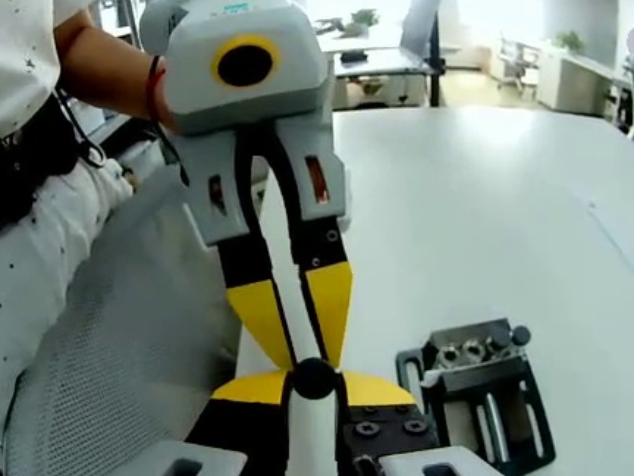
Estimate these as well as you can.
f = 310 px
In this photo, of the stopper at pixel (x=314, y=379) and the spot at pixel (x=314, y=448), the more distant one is the spot at pixel (x=314, y=448).
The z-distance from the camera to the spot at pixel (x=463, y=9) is 118.5 inches.
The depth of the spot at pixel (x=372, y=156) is 22.8 inches.
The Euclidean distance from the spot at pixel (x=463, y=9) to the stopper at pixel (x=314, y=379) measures 183.7 inches.
